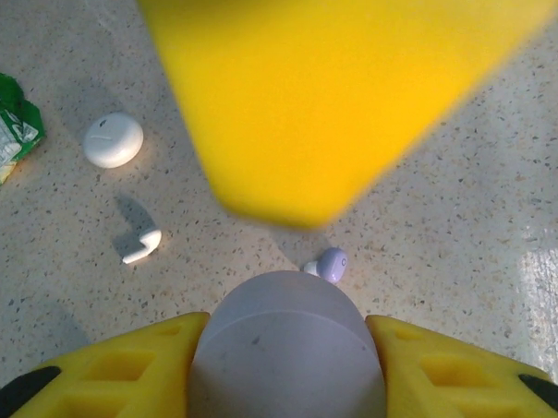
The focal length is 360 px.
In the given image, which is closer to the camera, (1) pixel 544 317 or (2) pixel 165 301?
(1) pixel 544 317

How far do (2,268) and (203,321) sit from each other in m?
0.27

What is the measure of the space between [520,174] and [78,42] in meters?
0.43

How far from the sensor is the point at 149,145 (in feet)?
0.98

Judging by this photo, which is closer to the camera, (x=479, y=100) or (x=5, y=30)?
(x=479, y=100)

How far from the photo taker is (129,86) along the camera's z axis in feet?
1.10

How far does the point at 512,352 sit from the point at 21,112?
16.34 inches

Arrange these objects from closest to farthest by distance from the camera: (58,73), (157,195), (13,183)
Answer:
(157,195), (13,183), (58,73)

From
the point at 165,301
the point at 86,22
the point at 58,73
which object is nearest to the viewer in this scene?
the point at 165,301

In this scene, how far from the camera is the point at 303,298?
0.07m

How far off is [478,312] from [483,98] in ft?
0.50

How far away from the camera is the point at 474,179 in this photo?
0.751ft

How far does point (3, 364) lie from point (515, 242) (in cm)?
33.3

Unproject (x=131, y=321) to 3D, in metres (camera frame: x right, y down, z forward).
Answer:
(-0.096, 0.073, 0.235)

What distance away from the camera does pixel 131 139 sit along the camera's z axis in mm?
283

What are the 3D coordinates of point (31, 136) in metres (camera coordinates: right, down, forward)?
(-0.213, -0.063, 0.308)

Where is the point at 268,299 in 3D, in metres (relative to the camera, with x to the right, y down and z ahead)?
(-0.002, 0.018, 0.073)

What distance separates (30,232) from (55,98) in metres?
0.14

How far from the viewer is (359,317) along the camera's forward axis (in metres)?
0.08

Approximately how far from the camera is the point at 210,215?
25.7 cm

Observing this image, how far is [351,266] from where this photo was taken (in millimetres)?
222

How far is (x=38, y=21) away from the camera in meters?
0.42
